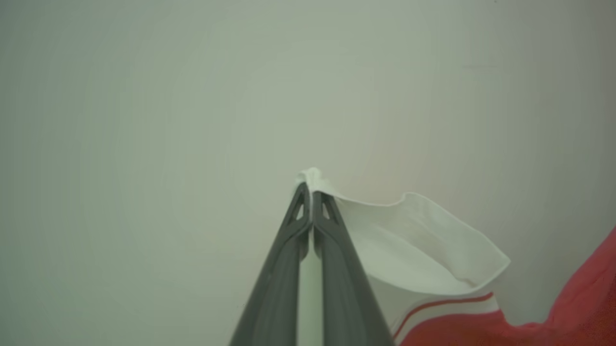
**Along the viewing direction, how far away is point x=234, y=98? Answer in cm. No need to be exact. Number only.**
30

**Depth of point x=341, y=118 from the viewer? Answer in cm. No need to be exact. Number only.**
34

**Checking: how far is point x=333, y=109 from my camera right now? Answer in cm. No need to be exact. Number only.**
33

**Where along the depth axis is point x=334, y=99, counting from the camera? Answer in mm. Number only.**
329

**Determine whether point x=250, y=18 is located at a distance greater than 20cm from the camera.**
Yes.

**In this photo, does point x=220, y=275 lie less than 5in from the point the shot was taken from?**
No.

